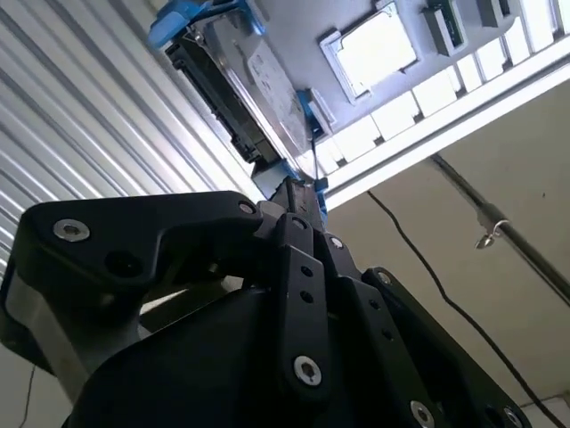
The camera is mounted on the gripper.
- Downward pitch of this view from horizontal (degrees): 58°
